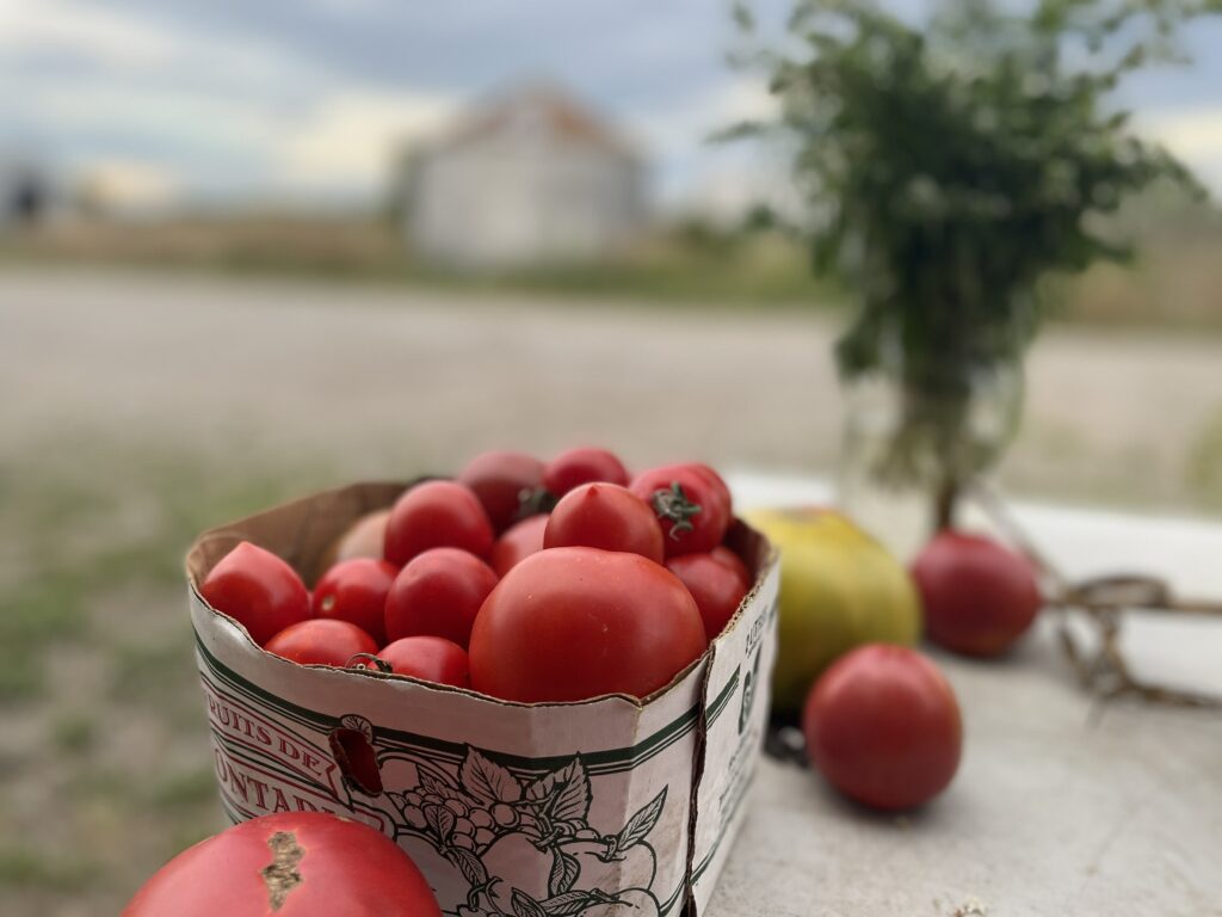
What's the minimum gripper opening that fits around the glass jar, in centimetres? -> The estimated width of the glass jar is 8.6 centimetres.
Need depth of the stack of tomatoes in basket from the camera. In centimetres, please. -> From the viewpoint of this photo, the stack of tomatoes in basket is 49.2 centimetres away.
Ranking the tomato in foreground at [586, 641] and the glass jar by distance from the camera, which comes out farther? -> Depth comparison of the tomato in foreground at [586, 641] and the glass jar: the farther is the glass jar.
how long is the yellow fruit
In centimetres, please. -> Physically, the yellow fruit is about 8.6 centimetres in length.
Which is the longer object end to end, the tomato in foreground at [586, 641] or the stack of tomatoes in basket? -> Between the tomato in foreground at [586, 641] and the stack of tomatoes in basket, the one that would be longer end to end is the stack of tomatoes in basket.
